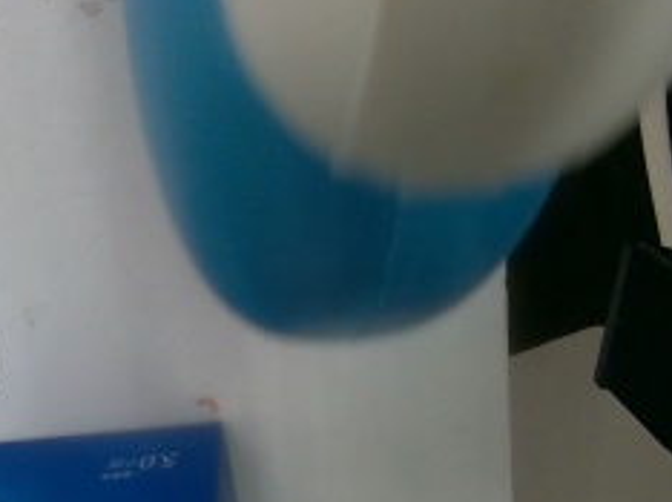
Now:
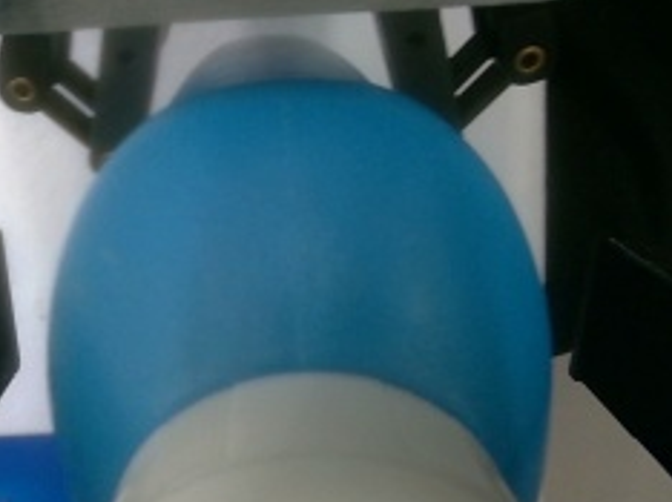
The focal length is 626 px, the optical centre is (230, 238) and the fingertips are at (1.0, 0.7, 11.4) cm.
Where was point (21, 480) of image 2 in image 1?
[15, 483]
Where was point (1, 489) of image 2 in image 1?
out of view
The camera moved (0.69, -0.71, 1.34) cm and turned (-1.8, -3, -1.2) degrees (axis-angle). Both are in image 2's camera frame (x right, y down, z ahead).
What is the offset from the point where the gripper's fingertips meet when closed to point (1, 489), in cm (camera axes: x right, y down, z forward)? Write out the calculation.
In image 1: out of view, so can't triangulate
Depth ≈ 26.8 cm
Right of the camera = (x - centre x) · depth / focal length = (1 - 230) · 26.8 / 626 = -9.8 cm
Down from the camera = (y - centre y) · depth / focal length = (489 - 238) · 26.8 / 626 = 10.7 cm
Offset = (right, down, depth) - fingertips = (-9.8, 10.7, 26.8) - (1.0, 0.7, 11.4) = (-10.8, 10.0, 15.4) cm
Would closing now pinch that exact spot? no
